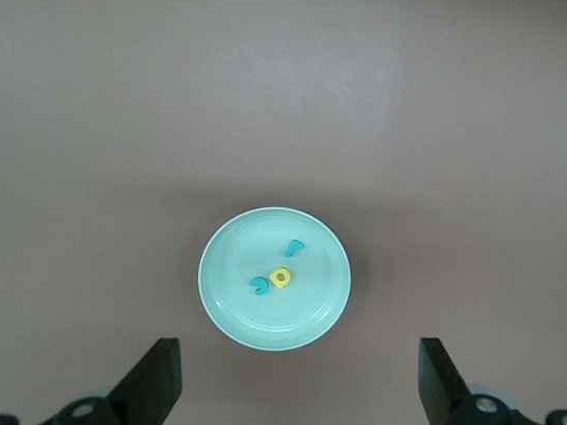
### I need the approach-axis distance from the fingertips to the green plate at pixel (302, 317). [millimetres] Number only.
380

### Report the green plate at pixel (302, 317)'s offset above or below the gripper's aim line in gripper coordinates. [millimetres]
141 down

